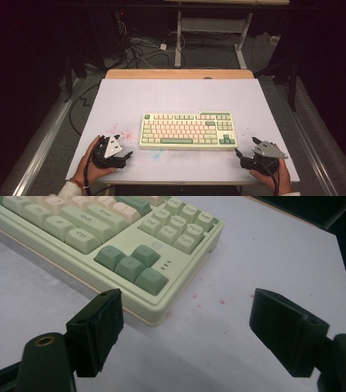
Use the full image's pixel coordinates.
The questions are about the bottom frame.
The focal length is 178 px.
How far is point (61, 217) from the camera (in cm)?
14.9
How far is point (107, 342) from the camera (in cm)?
7.8
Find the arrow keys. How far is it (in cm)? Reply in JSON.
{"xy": [133, 266], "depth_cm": 13.1}
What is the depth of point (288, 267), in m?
0.24
